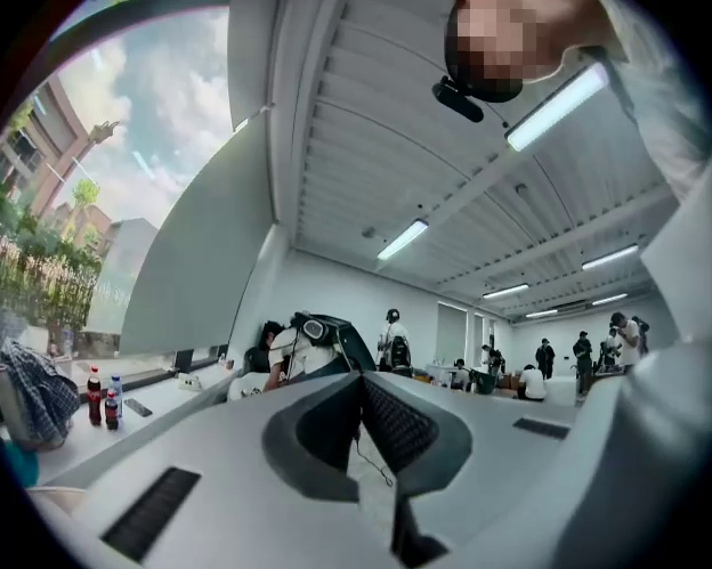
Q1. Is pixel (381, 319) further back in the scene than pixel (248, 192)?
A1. Yes.

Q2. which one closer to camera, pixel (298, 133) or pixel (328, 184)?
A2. Pixel (298, 133).

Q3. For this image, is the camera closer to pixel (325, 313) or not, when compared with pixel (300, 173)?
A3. No.

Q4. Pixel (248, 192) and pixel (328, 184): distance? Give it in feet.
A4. About 3.6 feet.

